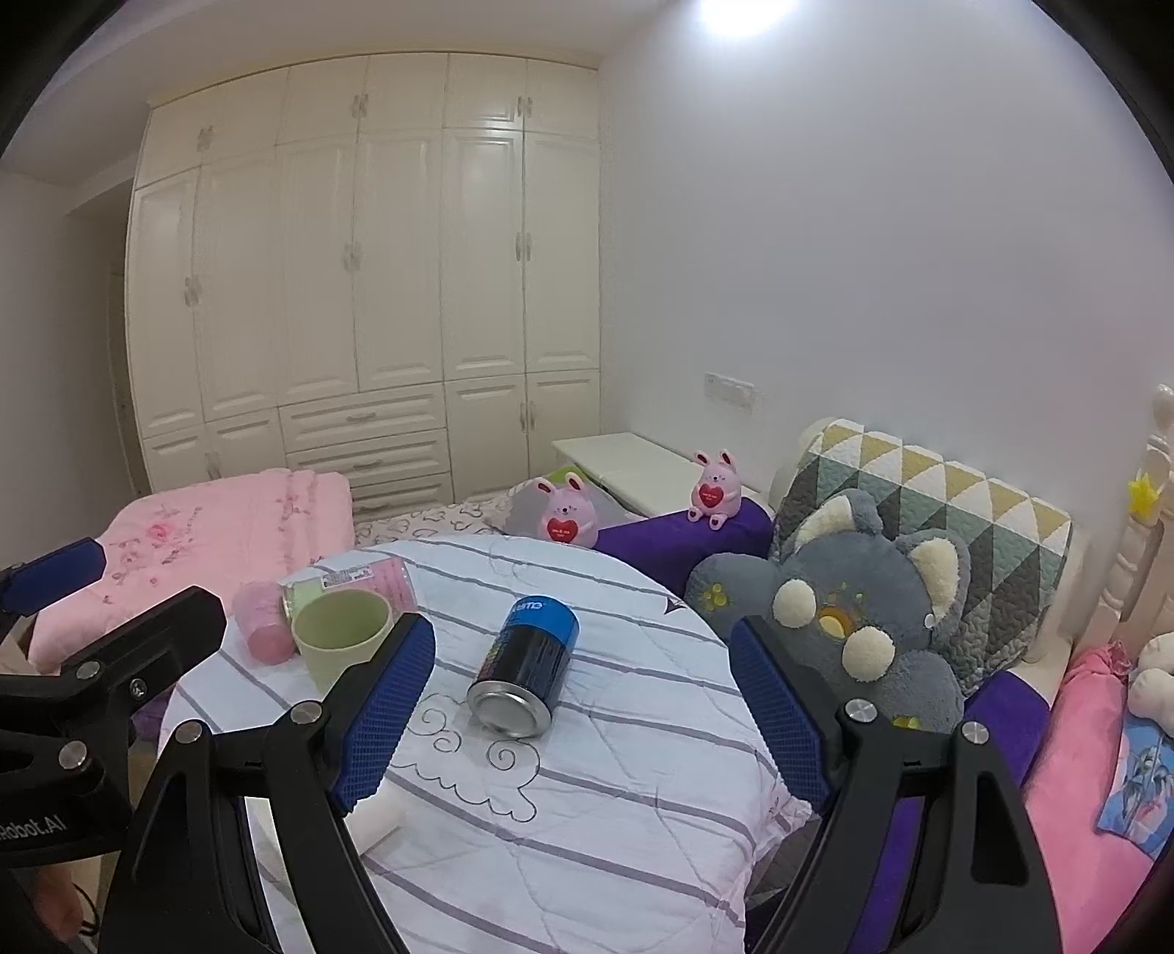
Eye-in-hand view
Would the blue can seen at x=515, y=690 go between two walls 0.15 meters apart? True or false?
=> True.
